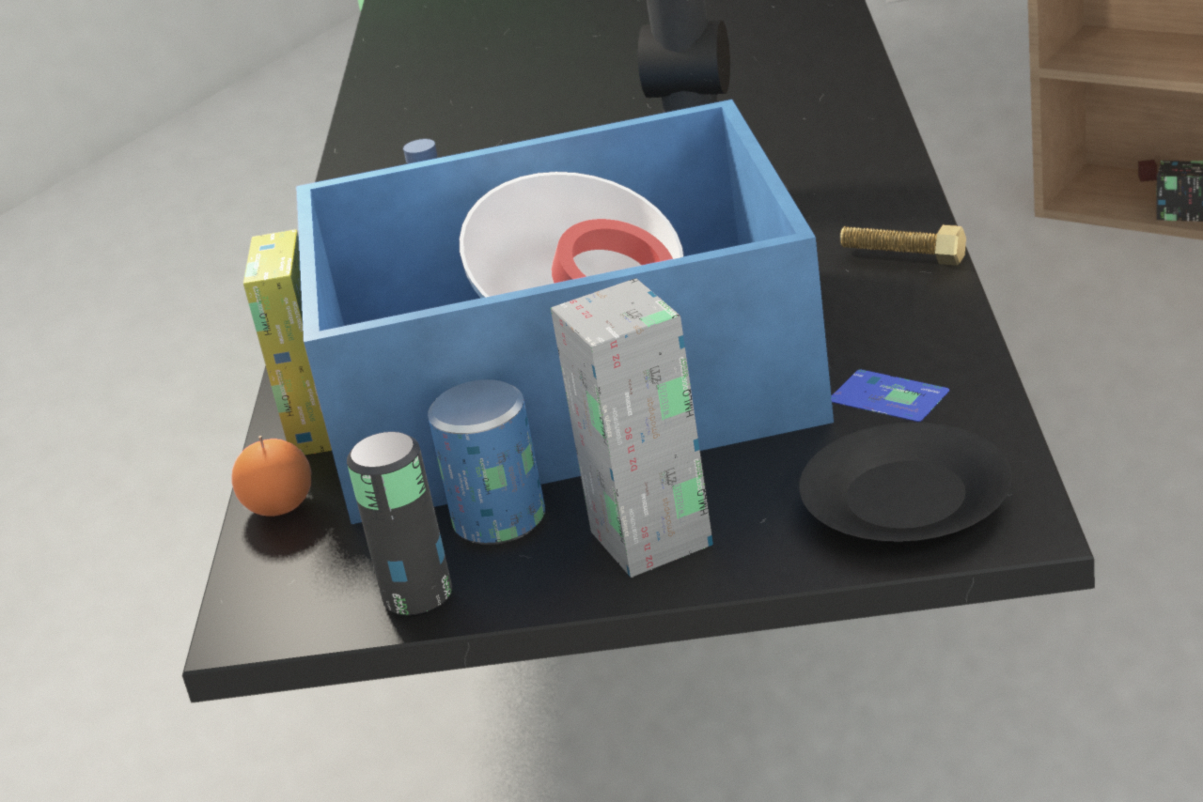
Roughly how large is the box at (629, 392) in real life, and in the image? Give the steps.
True size: about 21.2 cm
Edges: (610, 287), (661, 564)
Size in pixels = sqrt((661 - 610)^2 + (564 - 287)^2) = 282 px
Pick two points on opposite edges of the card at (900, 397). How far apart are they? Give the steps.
True size: about 8.3 cm
Edges: (842, 385), (935, 405)
Size in pixels = sqrt((935 - 842)^2 + (405 - 385)^2) = 95 px
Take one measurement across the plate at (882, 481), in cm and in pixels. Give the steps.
True size: about 15.8 cm
Edges: (800, 481), (1011, 481)
Size in pixels = 1011 - 800 = 211 px
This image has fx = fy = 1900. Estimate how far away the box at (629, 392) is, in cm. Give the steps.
Distance = focal length * true size / size in pixels = 1900 * 21.2 / 282 = 142.8 cm
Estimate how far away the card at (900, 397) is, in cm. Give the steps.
Distance = focal length * true size / size in pixels = 1900 * 8.3 / 95 = 166.0 cm
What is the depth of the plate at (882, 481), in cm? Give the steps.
Distance = focal length * true size / size in pixels = 1900 * 15.8 / 211 = 142.3 cm
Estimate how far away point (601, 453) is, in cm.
137.3
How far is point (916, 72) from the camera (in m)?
3.913
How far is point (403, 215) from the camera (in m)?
1.718
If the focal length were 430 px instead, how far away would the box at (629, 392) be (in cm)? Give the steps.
Distance = focal length * true size / size in pixels = 430 * 21.2 / 282 = 32.3 cm
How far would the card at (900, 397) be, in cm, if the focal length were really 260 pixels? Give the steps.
Distance = focal length * true size / size in pixels = 260 * 8.3 / 95 = 22.7 cm
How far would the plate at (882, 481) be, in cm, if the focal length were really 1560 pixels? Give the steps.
Distance = focal length * true size / size in pixels = 1560 * 15.8 / 211 = 116.8 cm
